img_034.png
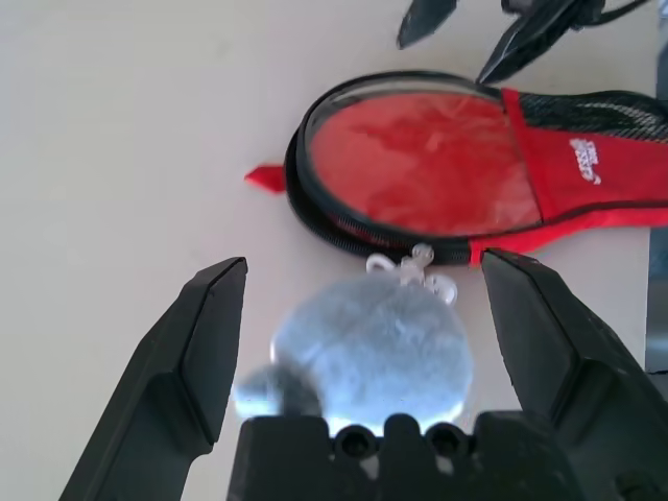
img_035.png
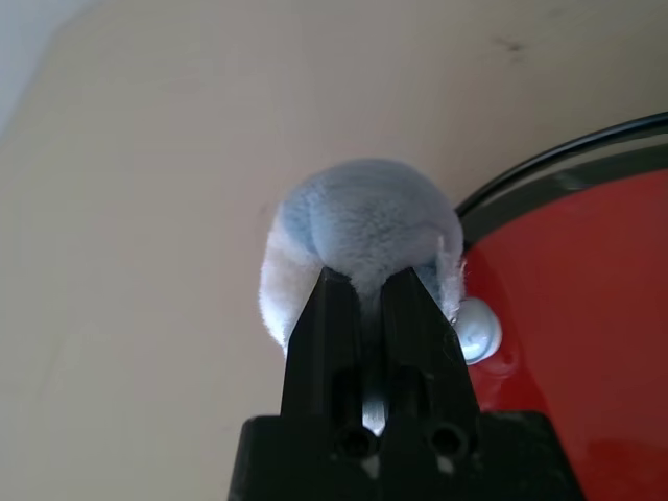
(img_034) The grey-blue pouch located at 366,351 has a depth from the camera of 15 cm.
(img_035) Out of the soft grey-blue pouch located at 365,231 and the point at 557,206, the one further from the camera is the point at 557,206.
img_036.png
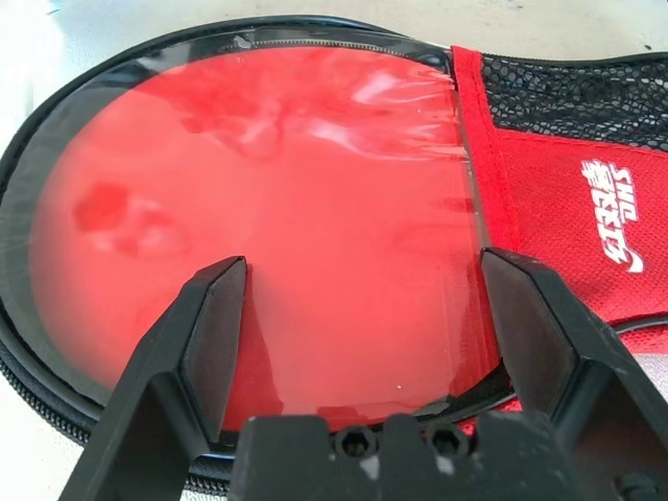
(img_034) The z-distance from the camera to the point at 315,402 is 15 cm.
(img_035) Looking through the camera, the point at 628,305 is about 14 cm away.
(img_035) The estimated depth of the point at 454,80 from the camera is 22 cm.
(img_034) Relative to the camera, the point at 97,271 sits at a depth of 24 cm.
